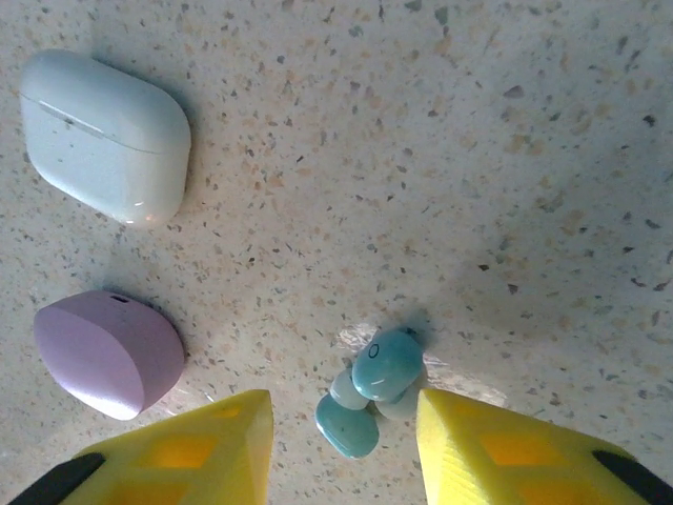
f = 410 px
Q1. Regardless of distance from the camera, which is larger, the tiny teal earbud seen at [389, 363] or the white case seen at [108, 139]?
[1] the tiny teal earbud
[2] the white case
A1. 2

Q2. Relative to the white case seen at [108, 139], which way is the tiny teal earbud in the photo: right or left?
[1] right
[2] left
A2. 1

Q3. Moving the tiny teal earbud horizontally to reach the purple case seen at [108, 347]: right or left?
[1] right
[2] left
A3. 2

